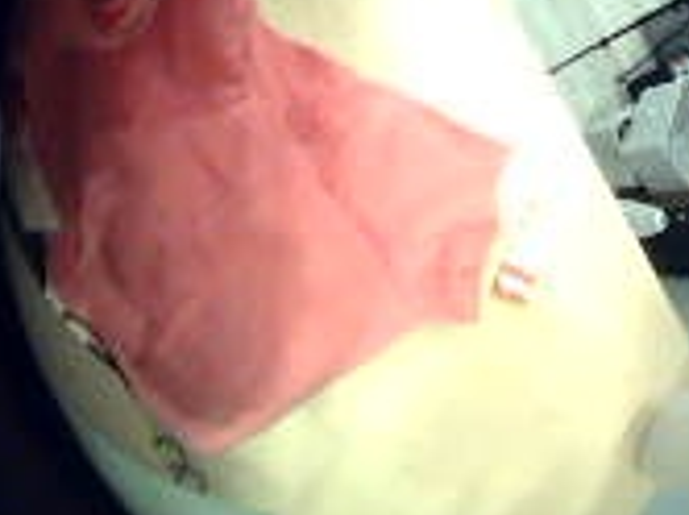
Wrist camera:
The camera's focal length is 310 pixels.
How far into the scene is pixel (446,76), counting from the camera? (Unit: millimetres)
223 mm from the camera.
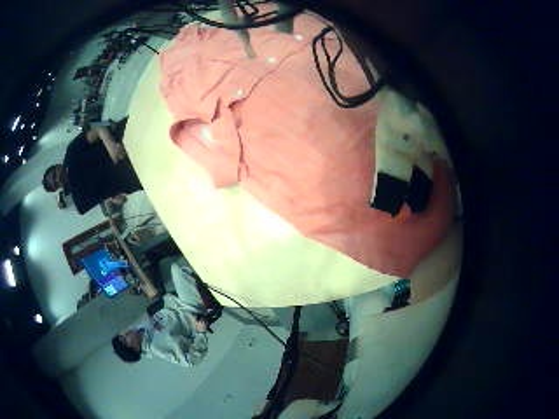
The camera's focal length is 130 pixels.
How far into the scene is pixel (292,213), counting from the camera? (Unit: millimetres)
165 mm from the camera.
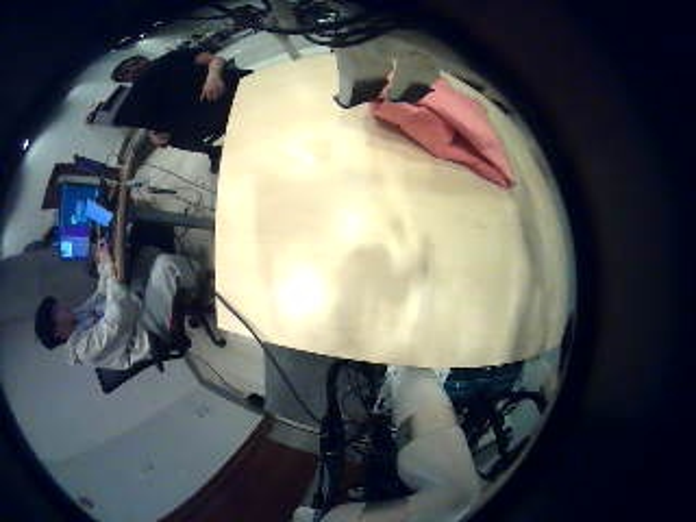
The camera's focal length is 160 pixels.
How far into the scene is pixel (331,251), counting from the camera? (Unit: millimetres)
239 mm from the camera.
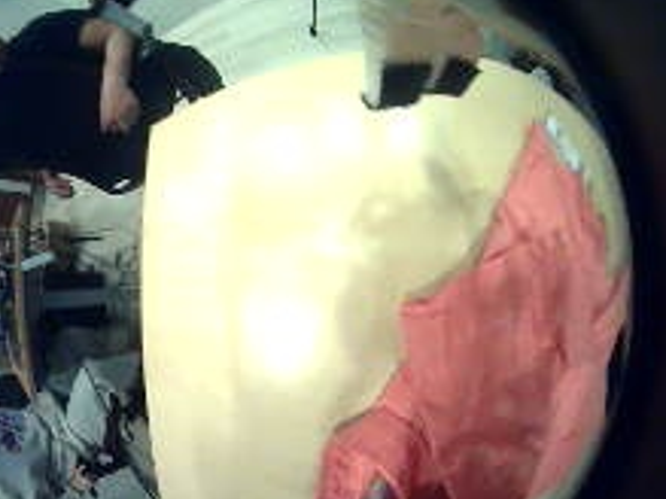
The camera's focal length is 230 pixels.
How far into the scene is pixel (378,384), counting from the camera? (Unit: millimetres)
168 mm from the camera.
